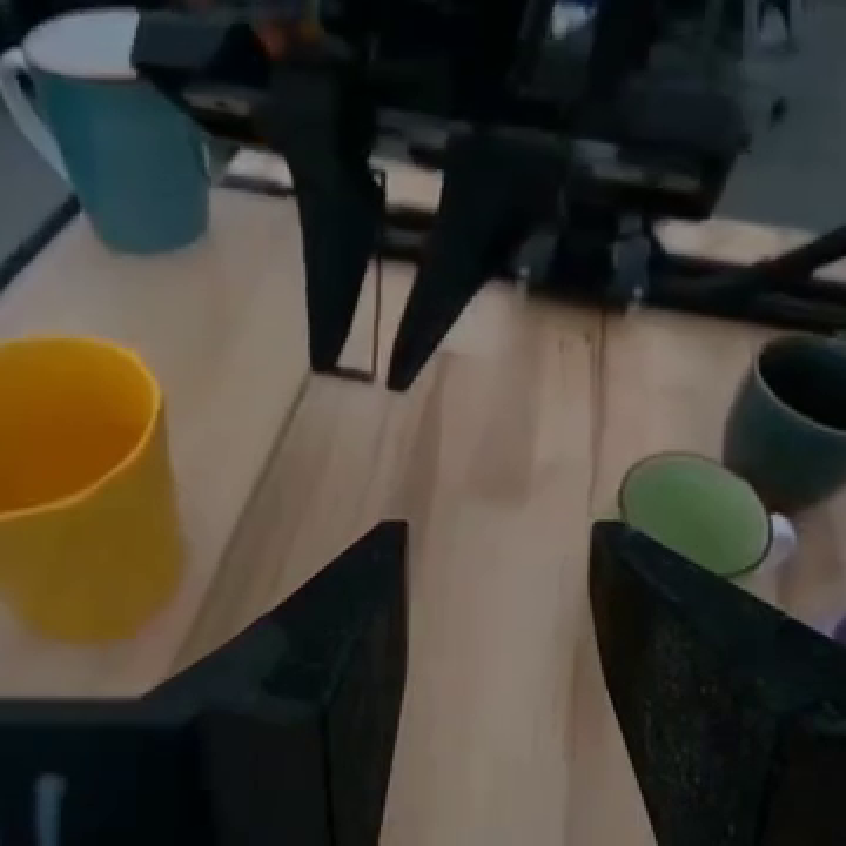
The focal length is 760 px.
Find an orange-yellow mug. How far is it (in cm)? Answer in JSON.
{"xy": [27, 450], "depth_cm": 30.3}
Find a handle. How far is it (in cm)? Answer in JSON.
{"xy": [10, 90], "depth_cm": 46.8}
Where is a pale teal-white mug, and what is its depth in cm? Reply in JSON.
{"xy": [104, 128], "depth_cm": 41.6}
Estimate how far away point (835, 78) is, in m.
3.203
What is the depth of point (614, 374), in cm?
66.5
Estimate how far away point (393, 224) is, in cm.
77.8
